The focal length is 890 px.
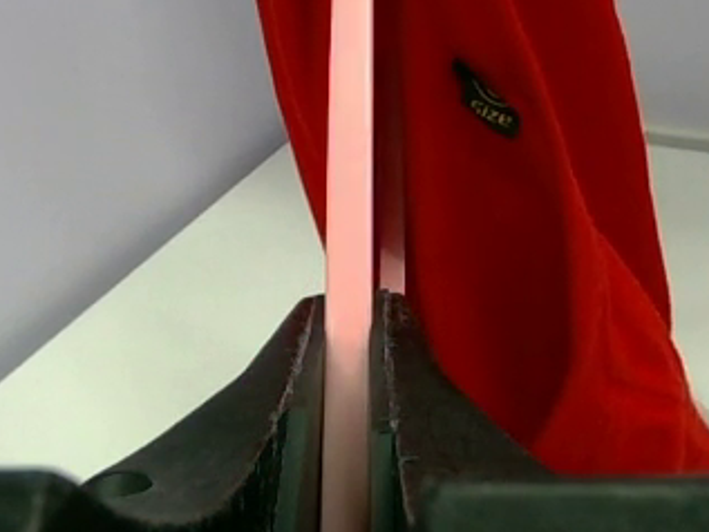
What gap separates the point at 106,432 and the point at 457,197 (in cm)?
48.2

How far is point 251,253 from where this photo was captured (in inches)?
29.15

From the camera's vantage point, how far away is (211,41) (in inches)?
31.84

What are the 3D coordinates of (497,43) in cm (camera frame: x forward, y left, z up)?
(17.8, -2.9, 4.6)

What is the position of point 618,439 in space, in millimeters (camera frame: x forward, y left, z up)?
(205, -61, -40)

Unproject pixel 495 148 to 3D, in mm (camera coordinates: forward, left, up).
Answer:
(188, -30, 25)

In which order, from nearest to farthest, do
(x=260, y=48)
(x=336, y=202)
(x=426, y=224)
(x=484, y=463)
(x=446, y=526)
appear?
1. (x=446, y=526)
2. (x=484, y=463)
3. (x=336, y=202)
4. (x=426, y=224)
5. (x=260, y=48)

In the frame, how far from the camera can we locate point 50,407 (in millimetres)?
653

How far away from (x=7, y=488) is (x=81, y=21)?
0.735 m

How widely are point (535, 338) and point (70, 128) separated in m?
0.608

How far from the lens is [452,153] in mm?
189

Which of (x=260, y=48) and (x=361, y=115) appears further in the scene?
(x=260, y=48)

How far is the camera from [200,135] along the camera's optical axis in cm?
82.6

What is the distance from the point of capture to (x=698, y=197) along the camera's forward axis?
632 millimetres

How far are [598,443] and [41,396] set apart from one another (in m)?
0.549

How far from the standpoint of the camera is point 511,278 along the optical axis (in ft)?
0.643

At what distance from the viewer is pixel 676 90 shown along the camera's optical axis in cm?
70.8

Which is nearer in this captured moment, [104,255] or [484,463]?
[484,463]

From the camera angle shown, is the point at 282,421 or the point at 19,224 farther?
the point at 19,224

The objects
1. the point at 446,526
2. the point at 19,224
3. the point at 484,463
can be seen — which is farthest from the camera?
the point at 19,224

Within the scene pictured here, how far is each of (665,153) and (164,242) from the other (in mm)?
448

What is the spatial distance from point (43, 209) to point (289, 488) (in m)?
0.698

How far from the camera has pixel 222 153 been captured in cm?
84.9
